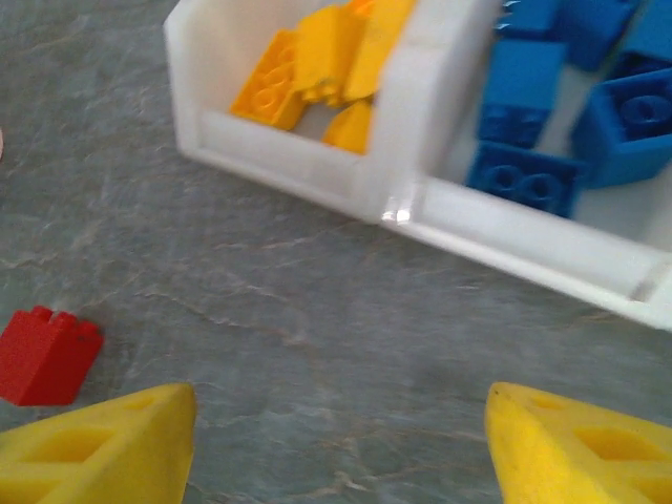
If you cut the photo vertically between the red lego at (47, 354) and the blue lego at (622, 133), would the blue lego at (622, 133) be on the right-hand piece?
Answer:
yes
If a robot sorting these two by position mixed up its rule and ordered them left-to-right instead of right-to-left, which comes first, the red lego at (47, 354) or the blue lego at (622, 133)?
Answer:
the red lego
